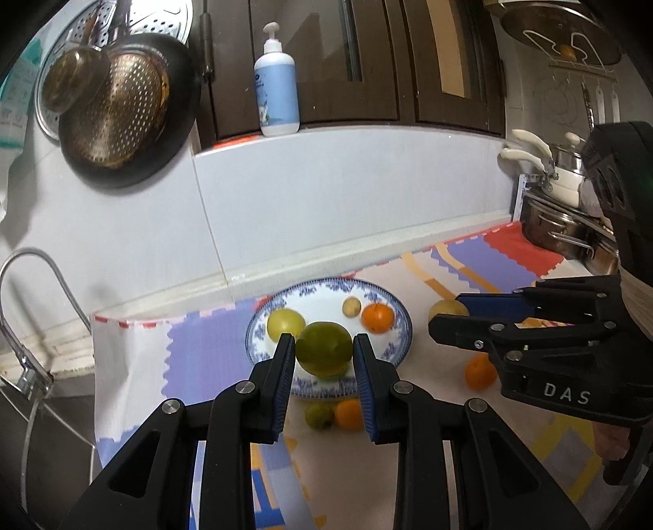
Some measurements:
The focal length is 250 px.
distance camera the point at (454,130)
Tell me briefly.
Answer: It's about 434 mm away.
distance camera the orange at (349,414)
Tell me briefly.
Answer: It's about 205 mm away.
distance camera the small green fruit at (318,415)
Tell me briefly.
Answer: It's about 210 mm away.
